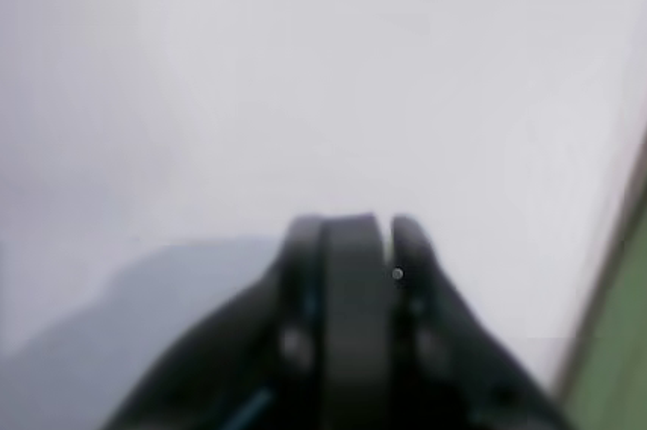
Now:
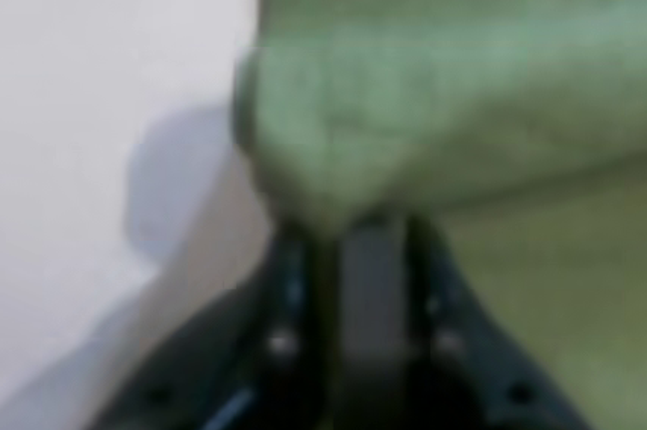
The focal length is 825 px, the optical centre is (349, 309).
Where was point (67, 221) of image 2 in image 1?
[613, 174]
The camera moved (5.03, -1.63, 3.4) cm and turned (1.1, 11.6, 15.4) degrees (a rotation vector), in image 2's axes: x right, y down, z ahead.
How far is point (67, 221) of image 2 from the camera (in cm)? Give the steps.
Same point in image 1: (613, 174)
Lens distortion: small
Corrected for the turn = (613, 174) rotated by (-1.1, -11.6, -15.4) degrees = (398, 154)
Disparity in x = 398 - 67 = 331 px
Pixels from centre = 398 - 349 = 49 px
Depth = (focal length * move right - pixels from centre * move ahead) / disparity = (825 * 5.03 - 49 * 3.4) / 331 = (4149.75 - 166.6) / 331 = 3983.15 / 331 = 12.0 cm
